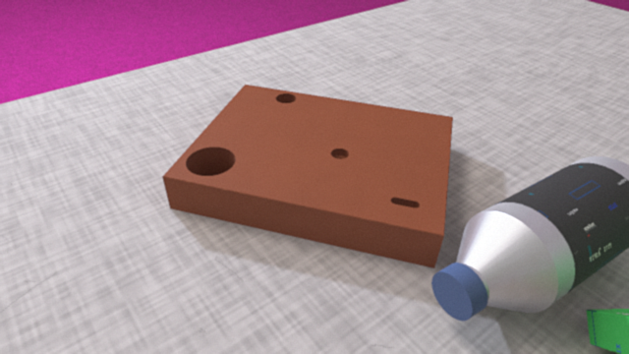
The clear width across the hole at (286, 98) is 0.02 m.
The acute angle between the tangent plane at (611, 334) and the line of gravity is 0 deg.
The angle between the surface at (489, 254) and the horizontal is 33 deg.
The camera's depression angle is 39 deg.
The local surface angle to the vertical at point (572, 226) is 63 deg.
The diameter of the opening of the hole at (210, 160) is 0.04 m.
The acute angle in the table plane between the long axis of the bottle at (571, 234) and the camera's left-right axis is 33 deg.
